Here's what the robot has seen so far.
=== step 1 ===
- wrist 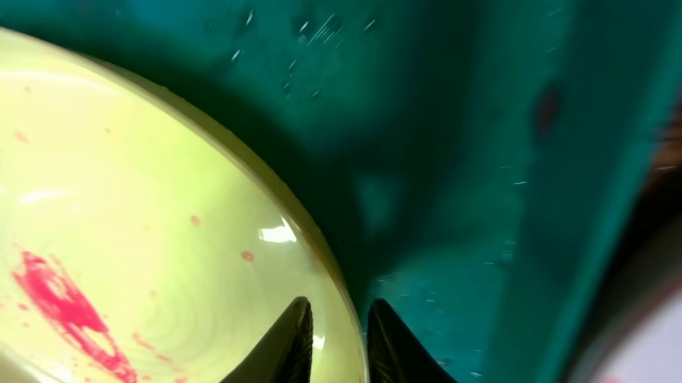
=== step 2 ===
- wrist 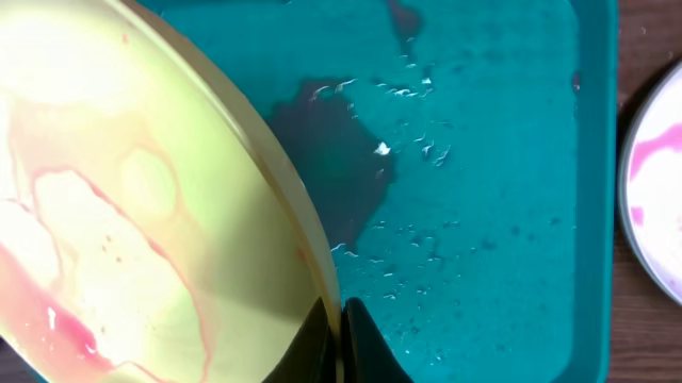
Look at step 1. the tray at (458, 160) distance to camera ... 3.4in.
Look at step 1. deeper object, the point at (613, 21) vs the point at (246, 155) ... The point at (246, 155).
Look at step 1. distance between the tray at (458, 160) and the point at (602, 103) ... 1.3in.
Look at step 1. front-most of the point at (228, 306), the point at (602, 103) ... The point at (602, 103).
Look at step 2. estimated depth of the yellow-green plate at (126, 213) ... 4.5in.
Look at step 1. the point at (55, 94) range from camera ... 3.7in.
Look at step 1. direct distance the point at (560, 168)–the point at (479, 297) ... 1.8in.
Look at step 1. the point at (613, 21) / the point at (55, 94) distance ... 5.3in.
